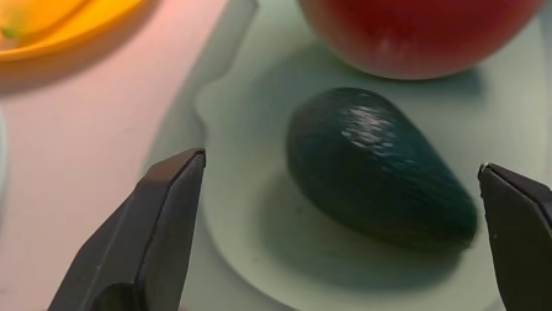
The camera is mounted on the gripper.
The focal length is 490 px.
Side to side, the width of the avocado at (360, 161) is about 4 centimetres.
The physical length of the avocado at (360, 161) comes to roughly 8 centimetres.
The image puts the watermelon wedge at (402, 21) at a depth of 23 centimetres.
